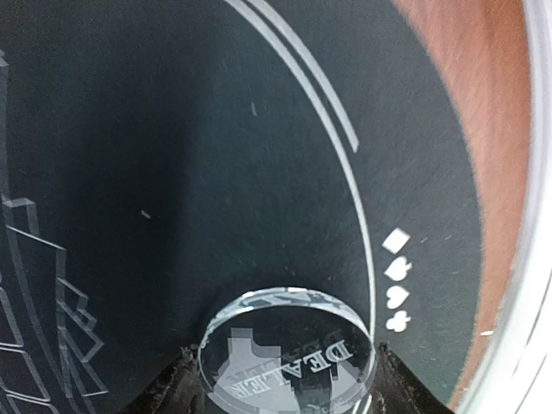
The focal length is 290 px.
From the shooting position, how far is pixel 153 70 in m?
0.085

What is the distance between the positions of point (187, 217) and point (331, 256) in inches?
1.93

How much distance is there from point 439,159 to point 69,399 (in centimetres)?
20.1

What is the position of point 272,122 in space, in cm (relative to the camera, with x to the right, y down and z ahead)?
(-0.4, -2.9, 8.9)

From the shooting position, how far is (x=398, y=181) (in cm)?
9.3

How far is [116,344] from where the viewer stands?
9.6 cm

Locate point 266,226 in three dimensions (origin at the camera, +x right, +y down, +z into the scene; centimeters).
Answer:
(-0.6, 0.4, 9.3)

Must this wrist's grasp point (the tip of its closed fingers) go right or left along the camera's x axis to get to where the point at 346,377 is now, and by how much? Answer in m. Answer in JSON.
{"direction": "right", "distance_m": 0.020}

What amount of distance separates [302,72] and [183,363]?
0.101 metres

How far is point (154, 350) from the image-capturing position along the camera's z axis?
0.317 feet

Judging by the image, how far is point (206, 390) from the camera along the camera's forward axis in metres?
0.086

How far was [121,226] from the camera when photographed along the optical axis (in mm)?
90

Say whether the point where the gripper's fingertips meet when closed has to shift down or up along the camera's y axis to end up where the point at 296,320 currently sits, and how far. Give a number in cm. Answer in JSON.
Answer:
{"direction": "up", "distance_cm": 2.0}

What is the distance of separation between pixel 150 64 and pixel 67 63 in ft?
0.131

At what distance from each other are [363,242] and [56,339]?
13.7cm

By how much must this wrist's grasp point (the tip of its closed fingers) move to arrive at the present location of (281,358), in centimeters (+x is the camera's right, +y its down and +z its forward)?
(-0.2, -0.6, -0.7)

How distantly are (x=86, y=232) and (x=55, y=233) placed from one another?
17 mm

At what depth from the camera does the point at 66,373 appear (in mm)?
97

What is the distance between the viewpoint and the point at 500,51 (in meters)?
0.089

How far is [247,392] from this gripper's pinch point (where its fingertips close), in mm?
17

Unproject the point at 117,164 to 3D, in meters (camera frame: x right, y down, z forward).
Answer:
(-0.057, -0.018, 0.088)

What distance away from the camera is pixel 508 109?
92mm
